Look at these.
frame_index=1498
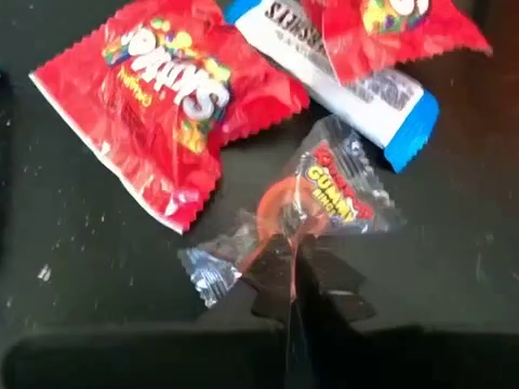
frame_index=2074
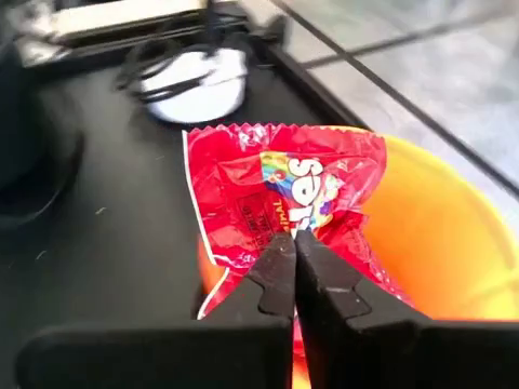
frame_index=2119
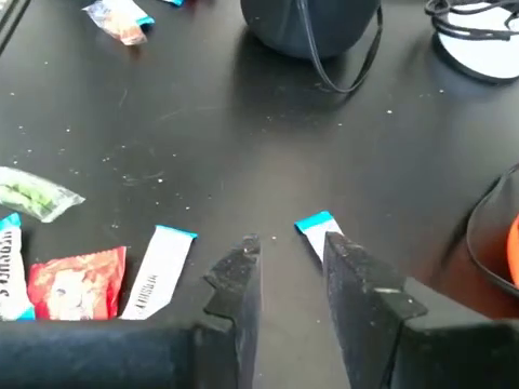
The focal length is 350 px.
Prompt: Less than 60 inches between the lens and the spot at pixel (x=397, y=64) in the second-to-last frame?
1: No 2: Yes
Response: 1

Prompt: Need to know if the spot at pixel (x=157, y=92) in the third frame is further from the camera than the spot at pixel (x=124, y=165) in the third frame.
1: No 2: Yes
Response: 2

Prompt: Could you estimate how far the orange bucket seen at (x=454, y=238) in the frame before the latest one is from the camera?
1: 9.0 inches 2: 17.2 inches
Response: 1

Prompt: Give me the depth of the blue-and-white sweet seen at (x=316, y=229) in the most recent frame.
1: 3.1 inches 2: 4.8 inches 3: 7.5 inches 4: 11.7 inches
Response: 4

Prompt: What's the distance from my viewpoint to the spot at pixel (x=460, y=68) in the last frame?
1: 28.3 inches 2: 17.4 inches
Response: 2

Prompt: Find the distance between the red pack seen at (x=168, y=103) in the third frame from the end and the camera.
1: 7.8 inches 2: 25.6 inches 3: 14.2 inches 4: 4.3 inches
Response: 4

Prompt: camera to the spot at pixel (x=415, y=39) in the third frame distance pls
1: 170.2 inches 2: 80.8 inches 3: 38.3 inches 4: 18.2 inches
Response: 4

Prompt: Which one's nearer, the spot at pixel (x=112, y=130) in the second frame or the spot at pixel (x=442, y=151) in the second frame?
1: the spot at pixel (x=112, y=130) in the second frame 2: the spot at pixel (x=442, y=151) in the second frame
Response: 1

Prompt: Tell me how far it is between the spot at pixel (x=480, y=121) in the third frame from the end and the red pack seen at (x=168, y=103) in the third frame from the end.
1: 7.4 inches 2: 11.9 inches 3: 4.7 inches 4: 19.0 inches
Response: 3

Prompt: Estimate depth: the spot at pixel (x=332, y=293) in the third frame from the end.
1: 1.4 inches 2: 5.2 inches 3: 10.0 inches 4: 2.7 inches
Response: 4

